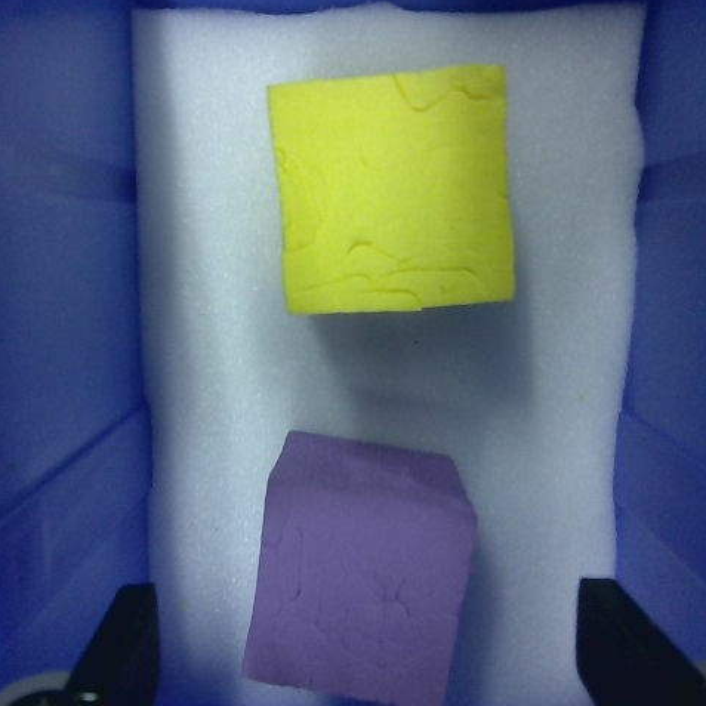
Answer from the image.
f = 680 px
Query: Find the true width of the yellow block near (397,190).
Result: I'd say 5.8 centimetres.
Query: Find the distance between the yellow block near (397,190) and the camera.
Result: I'd say 17.6 centimetres.
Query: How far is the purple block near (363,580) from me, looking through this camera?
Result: The depth is 19.1 centimetres.
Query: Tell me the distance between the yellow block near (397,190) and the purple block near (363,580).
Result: Around 10.7 centimetres, point to point.
